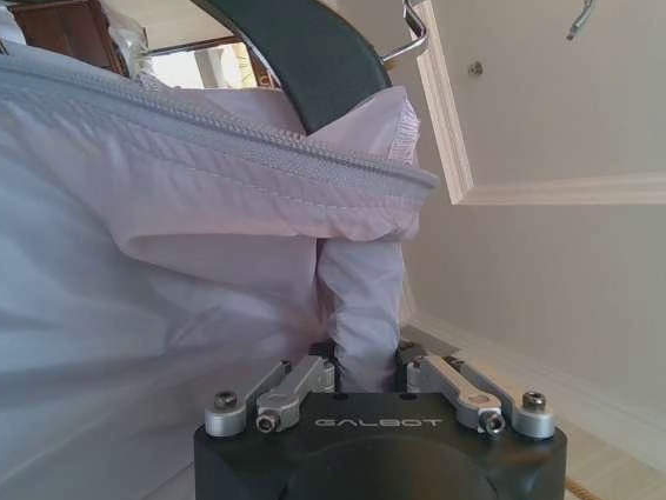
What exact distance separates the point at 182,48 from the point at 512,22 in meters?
2.187

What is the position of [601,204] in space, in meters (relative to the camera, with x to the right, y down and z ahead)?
(1.126, -0.192, 1.898)

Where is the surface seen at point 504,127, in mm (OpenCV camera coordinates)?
(924, -661, 2460)

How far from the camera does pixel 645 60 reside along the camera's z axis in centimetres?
167.8

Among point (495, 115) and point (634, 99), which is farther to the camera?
point (495, 115)

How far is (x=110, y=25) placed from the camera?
2.724m

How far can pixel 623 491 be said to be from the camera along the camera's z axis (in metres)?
1.704

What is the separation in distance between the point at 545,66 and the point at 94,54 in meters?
2.421

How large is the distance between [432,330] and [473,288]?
66.8cm

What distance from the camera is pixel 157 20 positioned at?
3.173 meters

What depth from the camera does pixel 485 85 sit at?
248.7cm

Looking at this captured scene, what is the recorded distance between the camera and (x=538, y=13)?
2024mm

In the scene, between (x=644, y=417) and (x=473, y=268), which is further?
(x=473, y=268)

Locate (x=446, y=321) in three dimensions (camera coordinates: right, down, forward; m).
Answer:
(0.874, 0.553, 3.536)

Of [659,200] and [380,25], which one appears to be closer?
[659,200]

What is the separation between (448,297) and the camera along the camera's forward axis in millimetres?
3386

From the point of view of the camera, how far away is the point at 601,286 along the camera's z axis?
2.033 m

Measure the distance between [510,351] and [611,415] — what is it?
80.7 centimetres

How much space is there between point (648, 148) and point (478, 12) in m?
1.134

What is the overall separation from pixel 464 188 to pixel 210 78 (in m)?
1.939

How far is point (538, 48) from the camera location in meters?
2.091
